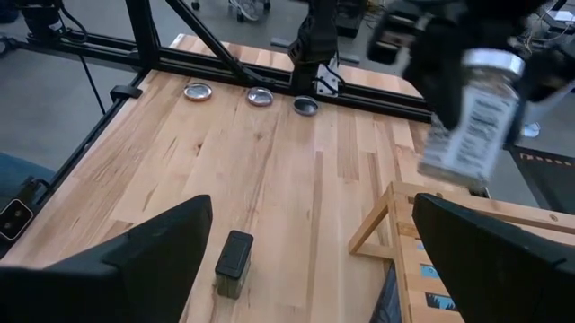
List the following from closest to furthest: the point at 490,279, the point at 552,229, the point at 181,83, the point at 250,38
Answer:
1. the point at 490,279
2. the point at 552,229
3. the point at 181,83
4. the point at 250,38

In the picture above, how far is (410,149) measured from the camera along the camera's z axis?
2.092 ft

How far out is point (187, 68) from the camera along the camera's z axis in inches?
26.91

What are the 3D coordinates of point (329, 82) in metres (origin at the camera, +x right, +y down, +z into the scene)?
(0.105, -0.185, 0.704)

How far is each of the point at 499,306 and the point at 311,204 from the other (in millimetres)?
440

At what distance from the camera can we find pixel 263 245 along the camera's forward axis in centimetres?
44.5

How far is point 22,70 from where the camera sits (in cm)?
171.5

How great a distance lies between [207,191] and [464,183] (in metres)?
0.381

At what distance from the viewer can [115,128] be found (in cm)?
55.2

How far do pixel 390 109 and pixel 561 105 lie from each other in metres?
2.493

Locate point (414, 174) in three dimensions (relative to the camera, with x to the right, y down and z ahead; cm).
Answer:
(26.1, 2.9, 58.9)

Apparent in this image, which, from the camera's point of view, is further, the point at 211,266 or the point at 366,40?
the point at 366,40

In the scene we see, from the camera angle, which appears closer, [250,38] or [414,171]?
[414,171]

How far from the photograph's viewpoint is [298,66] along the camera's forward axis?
65.6 centimetres

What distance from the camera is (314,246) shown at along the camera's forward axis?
0.458 metres

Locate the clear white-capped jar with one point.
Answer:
[472, 121]

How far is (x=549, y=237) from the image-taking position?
1.047 feet

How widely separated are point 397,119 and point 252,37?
193.6 cm

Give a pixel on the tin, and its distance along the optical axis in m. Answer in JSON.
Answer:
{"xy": [234, 261], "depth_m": 0.340}
